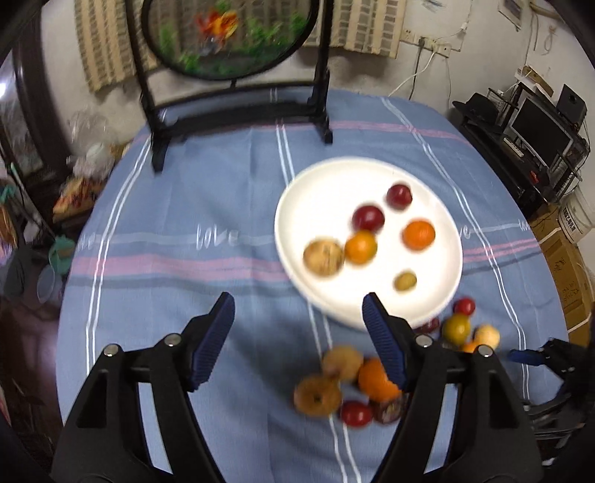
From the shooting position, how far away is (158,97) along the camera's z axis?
816 mm

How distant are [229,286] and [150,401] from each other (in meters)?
0.174

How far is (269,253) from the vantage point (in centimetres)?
27.9

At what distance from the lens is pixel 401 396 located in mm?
168

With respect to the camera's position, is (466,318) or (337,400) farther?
(466,318)

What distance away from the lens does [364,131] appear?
440 mm

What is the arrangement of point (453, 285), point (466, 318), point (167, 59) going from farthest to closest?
1. point (167, 59)
2. point (453, 285)
3. point (466, 318)

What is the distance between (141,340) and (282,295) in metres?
0.181

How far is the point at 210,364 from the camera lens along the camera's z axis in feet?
0.241

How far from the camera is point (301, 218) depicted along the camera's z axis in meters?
0.294

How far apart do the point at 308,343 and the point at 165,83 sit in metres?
1.180

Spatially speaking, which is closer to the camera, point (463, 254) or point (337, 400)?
point (337, 400)

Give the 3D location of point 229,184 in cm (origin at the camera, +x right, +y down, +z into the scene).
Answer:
(-10.5, -8.0, 33.8)

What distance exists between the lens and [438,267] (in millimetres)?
263

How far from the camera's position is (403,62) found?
80.6cm

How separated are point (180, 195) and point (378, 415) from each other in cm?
39.4

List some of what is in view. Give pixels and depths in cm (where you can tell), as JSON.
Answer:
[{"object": "goldfish screen", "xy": [227, 33]}, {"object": "blue striped cloth", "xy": [193, 207], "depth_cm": 31.0}]

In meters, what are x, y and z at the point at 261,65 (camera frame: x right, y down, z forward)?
(-0.063, -0.304, 0.323)
